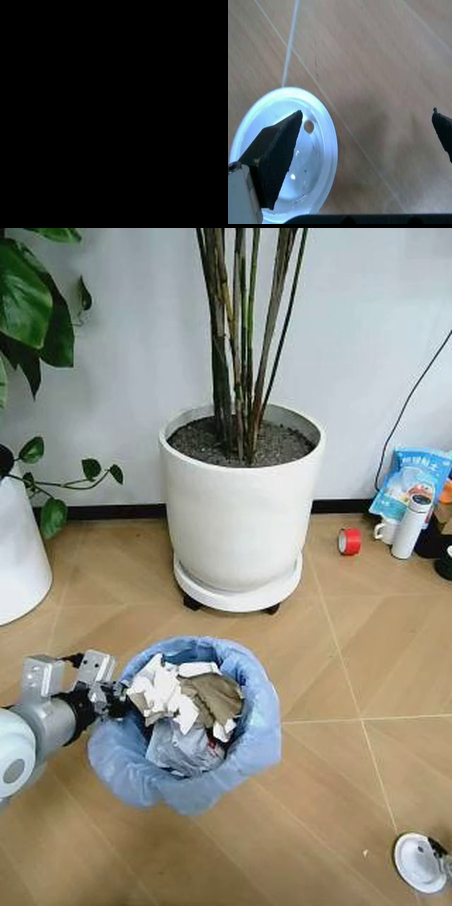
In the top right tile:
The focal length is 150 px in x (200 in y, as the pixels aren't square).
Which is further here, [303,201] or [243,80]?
[243,80]

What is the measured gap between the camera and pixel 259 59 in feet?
0.632

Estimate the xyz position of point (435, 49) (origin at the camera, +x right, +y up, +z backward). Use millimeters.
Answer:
(123, 60, -184)

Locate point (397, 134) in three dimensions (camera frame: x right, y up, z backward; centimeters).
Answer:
(6.4, -1.9, -16.3)

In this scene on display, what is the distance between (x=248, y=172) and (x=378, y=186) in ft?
0.396

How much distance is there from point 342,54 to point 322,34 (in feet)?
0.111

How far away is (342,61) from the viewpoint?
18.6cm

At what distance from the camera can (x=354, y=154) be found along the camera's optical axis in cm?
16.1

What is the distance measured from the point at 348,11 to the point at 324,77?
79 millimetres

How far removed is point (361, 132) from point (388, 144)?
0.102 feet

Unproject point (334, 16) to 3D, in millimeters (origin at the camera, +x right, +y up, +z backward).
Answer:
(-7, 95, -202)

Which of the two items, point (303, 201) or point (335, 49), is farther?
point (335, 49)

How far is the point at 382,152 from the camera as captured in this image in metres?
0.160

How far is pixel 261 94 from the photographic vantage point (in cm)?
18.2

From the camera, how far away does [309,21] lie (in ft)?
0.665

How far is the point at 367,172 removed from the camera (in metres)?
0.156

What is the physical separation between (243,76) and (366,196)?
0.175 meters

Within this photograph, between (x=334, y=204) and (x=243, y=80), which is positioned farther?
(x=243, y=80)

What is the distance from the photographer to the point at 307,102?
17.1 centimetres

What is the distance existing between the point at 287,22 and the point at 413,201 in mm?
219

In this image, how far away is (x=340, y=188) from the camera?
0.508 feet
